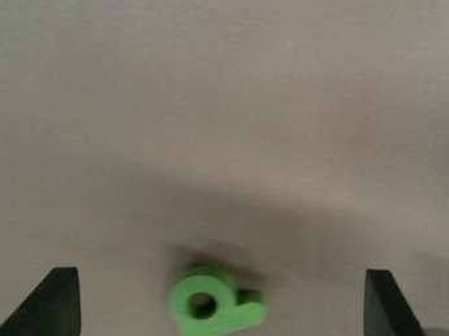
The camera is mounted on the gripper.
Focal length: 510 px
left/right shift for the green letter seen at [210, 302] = 0.6 centimetres to the left
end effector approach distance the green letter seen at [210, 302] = 2.2 centimetres
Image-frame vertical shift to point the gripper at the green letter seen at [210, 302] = down
